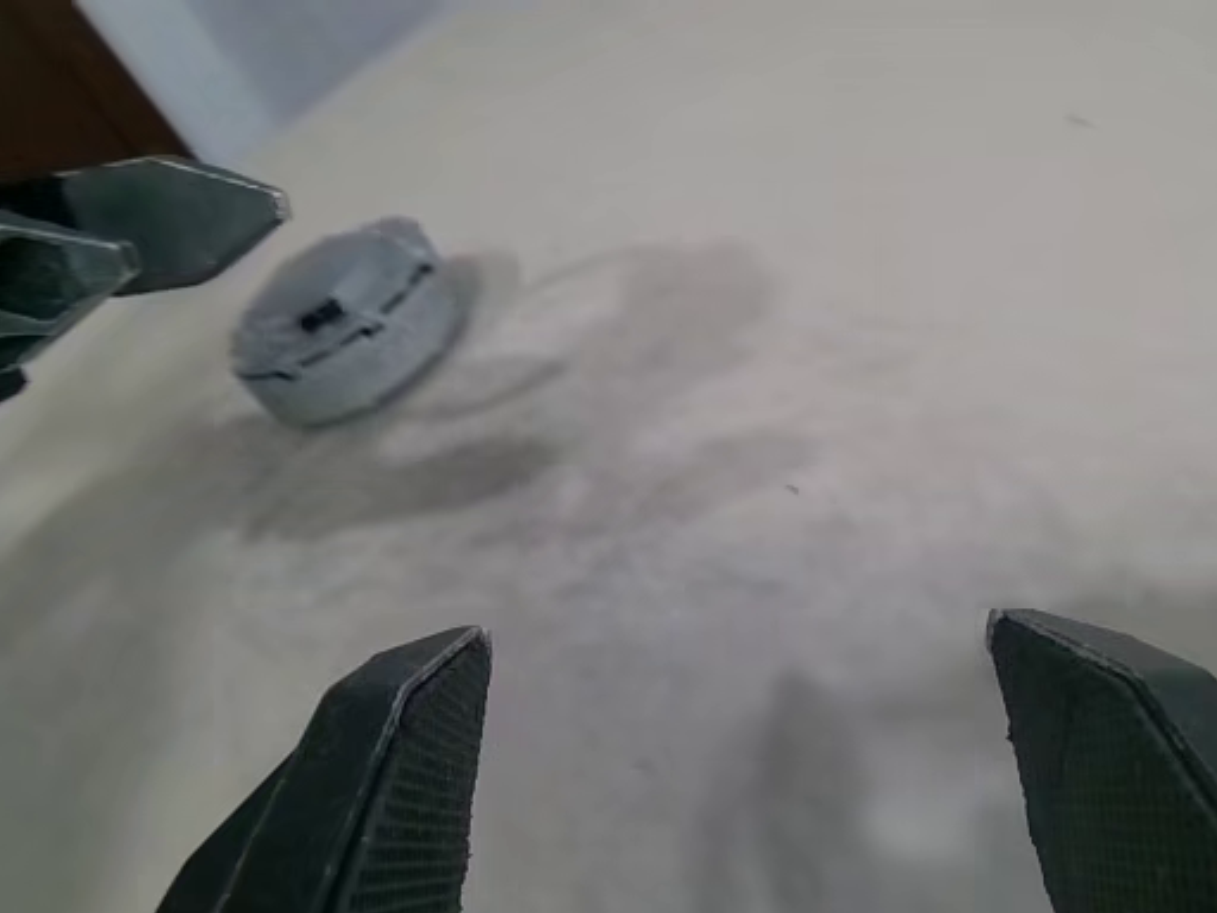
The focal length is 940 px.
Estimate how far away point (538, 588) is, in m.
0.215
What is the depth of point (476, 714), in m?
0.099
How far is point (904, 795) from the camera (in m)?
0.146
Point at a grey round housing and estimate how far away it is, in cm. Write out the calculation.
Pixel: (362, 310)
Edges: (249, 390), (441, 262)
Size in pixels = sqrt((441 - 249)^2 + (390 - 262)^2) = 231 px
Real size ≈ 7.1 cm
Depth = focal length * real size / size in pixels = 940 * 7.1 / 231 = 28.9 cm
